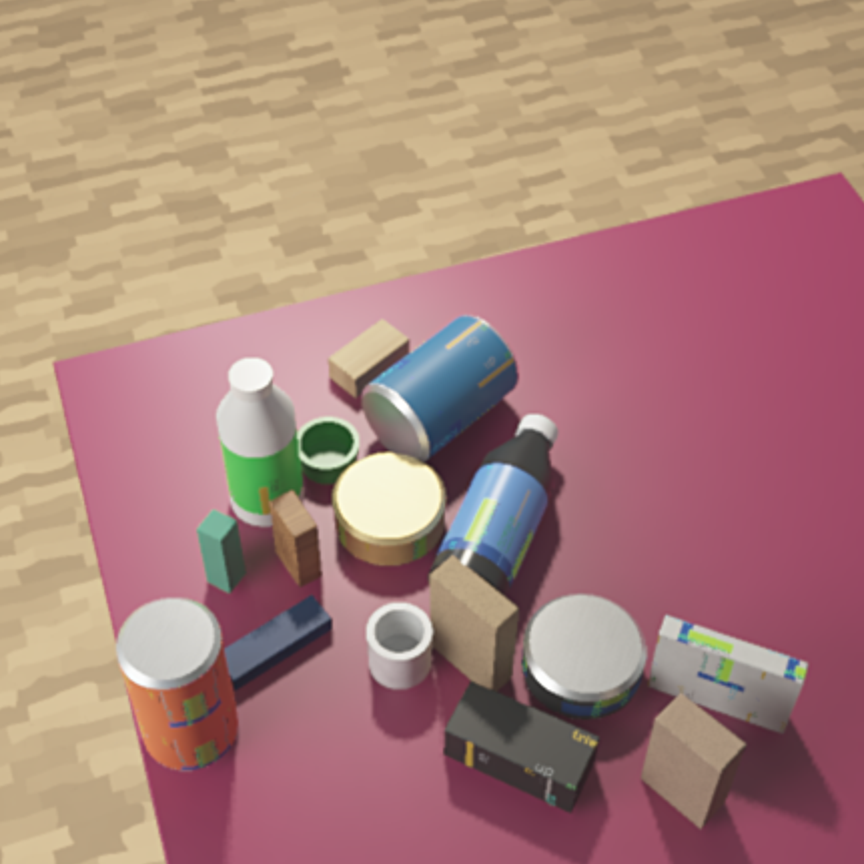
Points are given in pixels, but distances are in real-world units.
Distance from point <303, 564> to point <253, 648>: 7.2 centimeters
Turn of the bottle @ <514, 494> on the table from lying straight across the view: 68 degrees
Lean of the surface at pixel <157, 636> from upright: 90 degrees
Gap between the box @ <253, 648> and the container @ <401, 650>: 3.3 centimeters
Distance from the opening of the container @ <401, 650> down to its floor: 3.4 centimeters
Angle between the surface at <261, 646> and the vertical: 89 degrees
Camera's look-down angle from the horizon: 52 degrees
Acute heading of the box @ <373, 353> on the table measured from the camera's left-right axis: 45 degrees
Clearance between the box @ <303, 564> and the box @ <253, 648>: 1.8 centimeters
